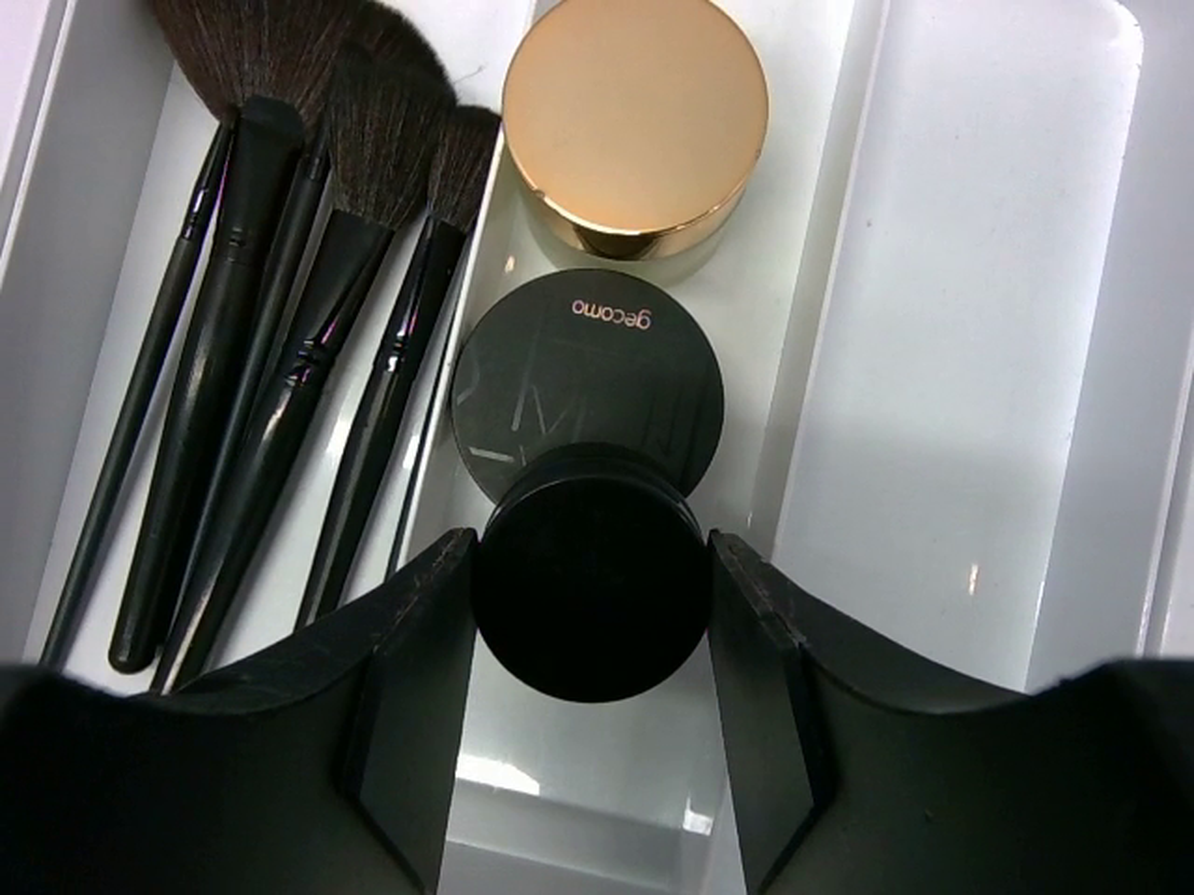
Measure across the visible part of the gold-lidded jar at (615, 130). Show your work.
Real size ≈ 5.5 cm
Endpoints: (504, 130), (765, 130)
Size in pixels = 765 - 504 = 261 px
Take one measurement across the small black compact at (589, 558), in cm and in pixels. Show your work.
Real size ≈ 4.4 cm
Endpoints: (589, 474), (589, 702)
Size in pixels = 702 - 474 = 228 px
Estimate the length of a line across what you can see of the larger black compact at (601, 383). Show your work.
Real size ≈ 6.0 cm
Endpoints: (451, 388), (721, 380)
Size in pixels = √((721 - 451)² + (388 - 380)²) = 270 px
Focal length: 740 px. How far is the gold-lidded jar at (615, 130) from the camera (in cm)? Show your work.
Distance = focal length · real size / size in pixels = 740 · 5.5 / 261 = 15.6 cm
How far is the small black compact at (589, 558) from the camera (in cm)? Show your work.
Distance = focal length · real size / size in pixels = 740 · 4.4 / 228 = 14.3 cm
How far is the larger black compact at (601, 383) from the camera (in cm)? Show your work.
Distance = focal length · real size / size in pixels = 740 · 6.0 / 270 = 16.4 cm
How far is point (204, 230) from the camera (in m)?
0.189
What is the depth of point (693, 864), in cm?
18.7
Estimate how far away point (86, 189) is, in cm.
17.9
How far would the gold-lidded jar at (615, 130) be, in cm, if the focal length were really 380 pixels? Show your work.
Distance = focal length · real size / size in pixels = 380 · 5.5 / 261 = 8.0 cm
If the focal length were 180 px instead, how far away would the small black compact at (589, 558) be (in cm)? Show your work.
Distance = focal length · real size / size in pixels = 180 · 4.4 / 228 = 3.5 cm
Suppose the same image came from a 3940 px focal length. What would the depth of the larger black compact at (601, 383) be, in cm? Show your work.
Distance = focal length · real size / size in pixels = 3940 · 6.0 / 270 = 87.6 cm
